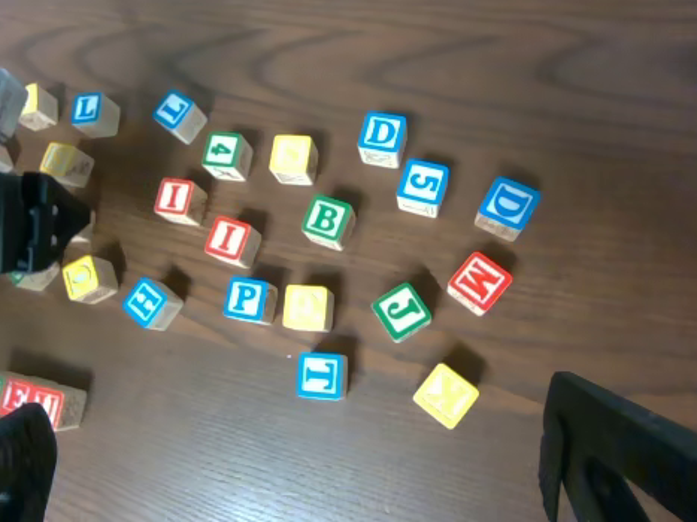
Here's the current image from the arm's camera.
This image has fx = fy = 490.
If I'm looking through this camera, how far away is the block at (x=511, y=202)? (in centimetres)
The camera is 32.1 cm from the block at (x=511, y=202).

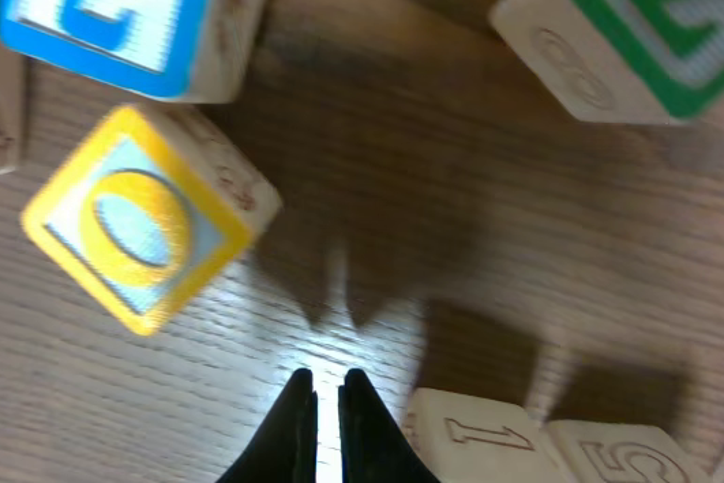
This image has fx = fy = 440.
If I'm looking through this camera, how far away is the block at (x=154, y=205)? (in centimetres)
The camera is 7.2 cm from the block at (x=154, y=205).

